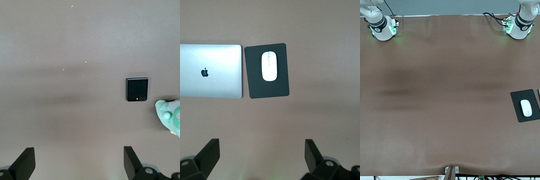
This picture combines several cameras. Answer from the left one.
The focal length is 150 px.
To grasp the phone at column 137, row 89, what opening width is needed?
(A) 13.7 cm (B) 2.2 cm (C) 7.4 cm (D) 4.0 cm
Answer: (C)
